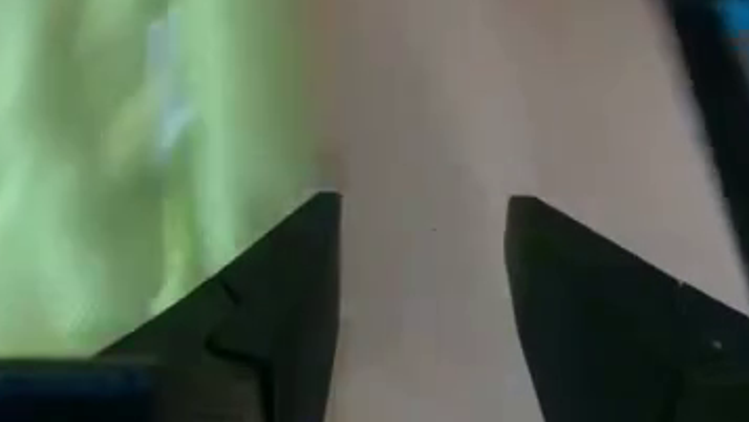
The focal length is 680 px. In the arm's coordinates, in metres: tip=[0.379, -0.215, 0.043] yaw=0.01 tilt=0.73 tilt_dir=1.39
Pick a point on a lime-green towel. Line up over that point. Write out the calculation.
Lime-green towel: pixel (3, 124)
Spot straight below the gripper: (380, 275)
Gap right in the picture ≈ -0.089 m
Gap up in the picture ≈ 0.032 m
Picture right, in the arm's axes = (cos(yaw), sin(yaw)) = (cos(0.01), sin(0.01)) = (1.000, 0.010)
Picture up, in the arm's axes = (-sin(yaw), cos(yaw)) = (-0.010, 1.000)
Move = gap right × picture right + gap up × picture up = -0.089 × (1.000, 0.010) + 0.032 × (-0.010, 1.000) = (-0.089, 0.031) m
New position = tip + move = (0.379, -0.215) + (-0.089, 0.031) = (0.290, -0.184) m
Length of the move = √((-0.089)² + 0.031²) = 0.094 m
Lined up before the move (within 0.02 m)? 0.094 ≥ 0.02, so no
